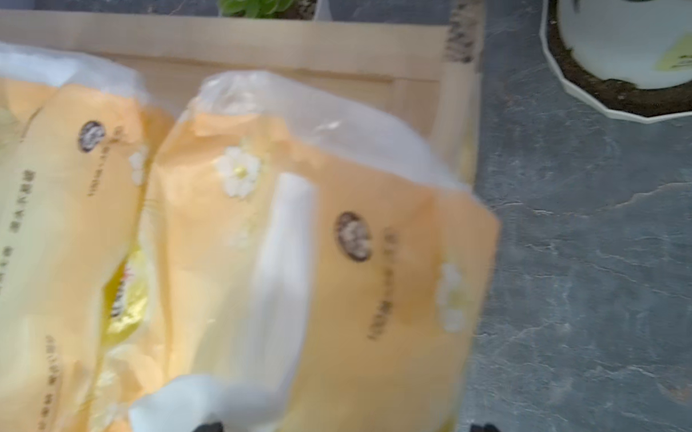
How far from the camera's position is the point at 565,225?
30.8 centimetres

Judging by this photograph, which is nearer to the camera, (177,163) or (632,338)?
(177,163)

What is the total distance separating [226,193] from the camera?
0.11m

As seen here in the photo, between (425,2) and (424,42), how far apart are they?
26.3 cm

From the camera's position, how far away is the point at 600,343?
29.2cm

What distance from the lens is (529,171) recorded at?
321 mm

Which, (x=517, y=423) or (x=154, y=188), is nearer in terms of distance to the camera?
(x=154, y=188)

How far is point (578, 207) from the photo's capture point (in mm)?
307

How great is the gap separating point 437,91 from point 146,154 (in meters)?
0.10

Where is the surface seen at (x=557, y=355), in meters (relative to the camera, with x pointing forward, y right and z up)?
(0.300, 0.165, -0.102)

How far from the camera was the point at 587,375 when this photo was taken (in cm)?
29.2

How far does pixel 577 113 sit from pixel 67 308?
351 millimetres

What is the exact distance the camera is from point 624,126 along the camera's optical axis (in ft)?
1.00

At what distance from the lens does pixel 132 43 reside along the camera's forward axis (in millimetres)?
183

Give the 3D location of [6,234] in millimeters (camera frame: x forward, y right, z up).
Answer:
(125, -112, -6)

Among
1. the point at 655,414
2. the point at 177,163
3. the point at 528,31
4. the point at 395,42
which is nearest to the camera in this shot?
the point at 177,163

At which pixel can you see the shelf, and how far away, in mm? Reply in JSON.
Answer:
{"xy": [266, 41], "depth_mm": 159}

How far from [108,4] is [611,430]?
26.13 inches
